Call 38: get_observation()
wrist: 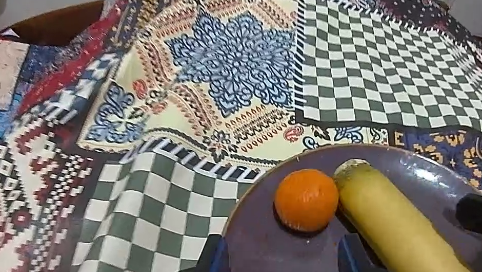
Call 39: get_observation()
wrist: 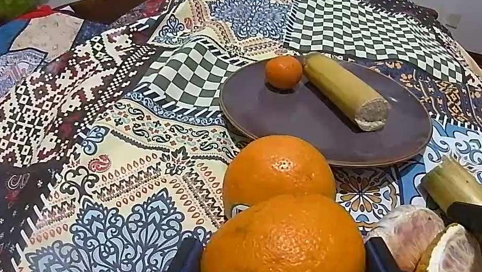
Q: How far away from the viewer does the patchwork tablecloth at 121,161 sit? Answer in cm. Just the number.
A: 20.5
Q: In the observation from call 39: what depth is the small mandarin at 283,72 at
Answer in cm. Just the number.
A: 29.8
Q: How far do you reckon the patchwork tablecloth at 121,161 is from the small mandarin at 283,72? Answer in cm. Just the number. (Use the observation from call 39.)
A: 17.2
